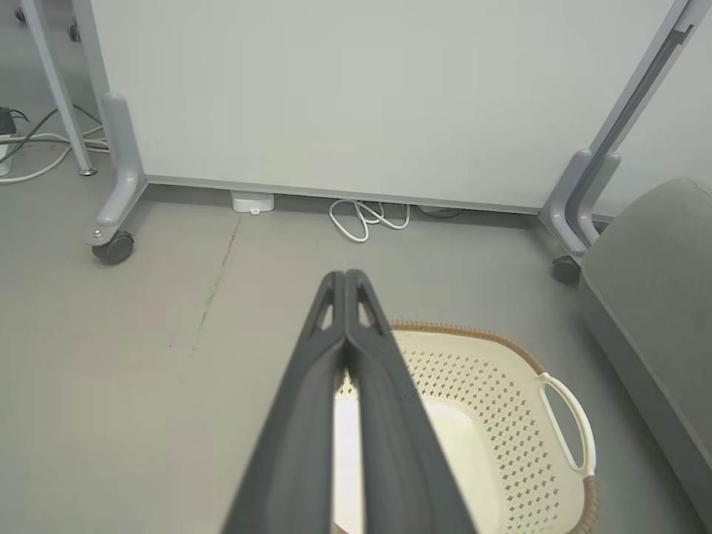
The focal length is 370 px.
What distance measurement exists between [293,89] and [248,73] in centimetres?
8.1

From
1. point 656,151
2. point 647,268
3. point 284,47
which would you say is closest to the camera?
point 647,268

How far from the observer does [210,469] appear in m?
0.454

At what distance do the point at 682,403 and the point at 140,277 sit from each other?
851 millimetres

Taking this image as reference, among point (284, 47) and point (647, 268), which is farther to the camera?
point (284, 47)

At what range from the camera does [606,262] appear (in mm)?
613

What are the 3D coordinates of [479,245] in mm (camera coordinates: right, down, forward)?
(299, -52, 876)

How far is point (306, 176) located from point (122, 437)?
558mm

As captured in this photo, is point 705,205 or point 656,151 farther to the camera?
point 656,151

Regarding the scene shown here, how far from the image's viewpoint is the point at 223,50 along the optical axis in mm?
596

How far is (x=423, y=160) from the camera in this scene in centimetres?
77.5

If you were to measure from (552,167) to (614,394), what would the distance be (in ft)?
1.596

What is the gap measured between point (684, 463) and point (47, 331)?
3.040 ft

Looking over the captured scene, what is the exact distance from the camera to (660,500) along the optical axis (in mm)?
502

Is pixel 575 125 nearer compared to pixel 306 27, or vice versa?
pixel 306 27

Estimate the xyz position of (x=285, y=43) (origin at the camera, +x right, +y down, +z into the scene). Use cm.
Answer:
(-11.9, -37.9, 59.6)

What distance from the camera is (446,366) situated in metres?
0.509

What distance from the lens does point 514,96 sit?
69.0 cm

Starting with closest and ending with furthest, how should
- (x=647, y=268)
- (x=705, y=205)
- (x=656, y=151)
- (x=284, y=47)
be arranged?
(x=705, y=205) → (x=647, y=268) → (x=284, y=47) → (x=656, y=151)

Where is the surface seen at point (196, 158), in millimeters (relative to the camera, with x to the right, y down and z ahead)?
(-326, -222, 730)

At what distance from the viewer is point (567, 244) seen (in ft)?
2.697

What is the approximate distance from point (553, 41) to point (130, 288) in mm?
871

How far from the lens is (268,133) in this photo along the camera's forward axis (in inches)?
27.75
